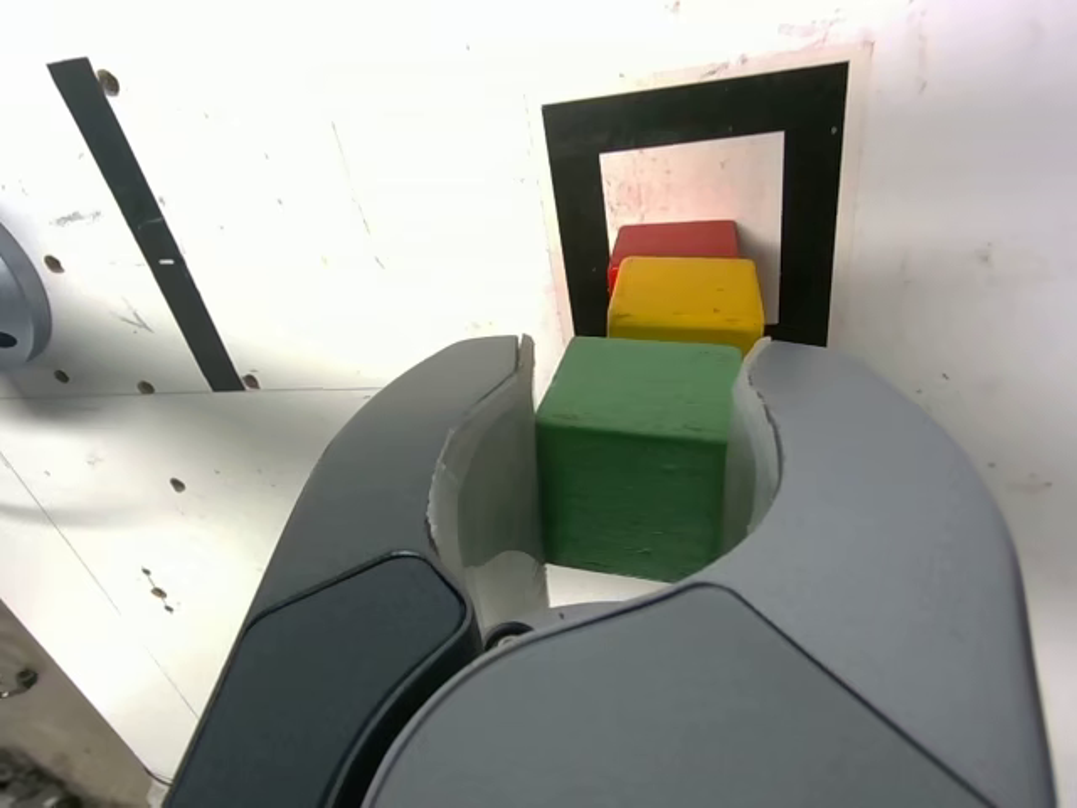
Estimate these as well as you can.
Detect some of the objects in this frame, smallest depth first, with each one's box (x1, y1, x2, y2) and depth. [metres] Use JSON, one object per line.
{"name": "yellow block", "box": [607, 258, 764, 354], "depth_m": 0.180}
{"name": "red block", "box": [607, 221, 740, 293], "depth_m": 0.225}

